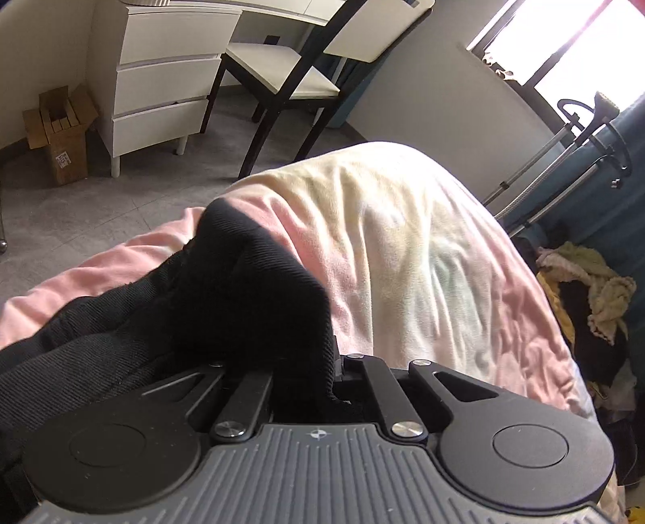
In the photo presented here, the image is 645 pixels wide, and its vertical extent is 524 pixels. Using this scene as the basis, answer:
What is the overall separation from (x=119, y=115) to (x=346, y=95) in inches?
30.48

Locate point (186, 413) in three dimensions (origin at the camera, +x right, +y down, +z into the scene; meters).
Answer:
(-0.032, 0.035, 0.063)

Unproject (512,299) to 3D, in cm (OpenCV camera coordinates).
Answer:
(24.2, 3.7, 32.0)

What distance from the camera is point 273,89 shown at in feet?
2.585

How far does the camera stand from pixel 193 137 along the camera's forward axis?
3.504ft

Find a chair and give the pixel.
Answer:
(290,72)

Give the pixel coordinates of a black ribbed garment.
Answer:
(226, 298)

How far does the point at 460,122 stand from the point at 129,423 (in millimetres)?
1550

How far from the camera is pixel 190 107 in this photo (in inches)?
31.54

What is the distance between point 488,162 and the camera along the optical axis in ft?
3.913

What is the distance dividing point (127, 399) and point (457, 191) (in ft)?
1.327

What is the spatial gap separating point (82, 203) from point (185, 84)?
0.485m

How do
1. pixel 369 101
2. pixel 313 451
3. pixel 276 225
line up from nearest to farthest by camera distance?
pixel 313 451 → pixel 276 225 → pixel 369 101

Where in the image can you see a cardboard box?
(60, 129)

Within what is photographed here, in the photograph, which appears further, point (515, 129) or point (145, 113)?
point (515, 129)

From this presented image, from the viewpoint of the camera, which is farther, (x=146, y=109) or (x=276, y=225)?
(x=146, y=109)

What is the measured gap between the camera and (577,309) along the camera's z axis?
0.858 metres

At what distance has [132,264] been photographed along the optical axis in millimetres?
162

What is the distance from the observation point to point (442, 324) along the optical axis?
23.5 cm

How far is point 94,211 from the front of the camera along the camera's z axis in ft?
2.385
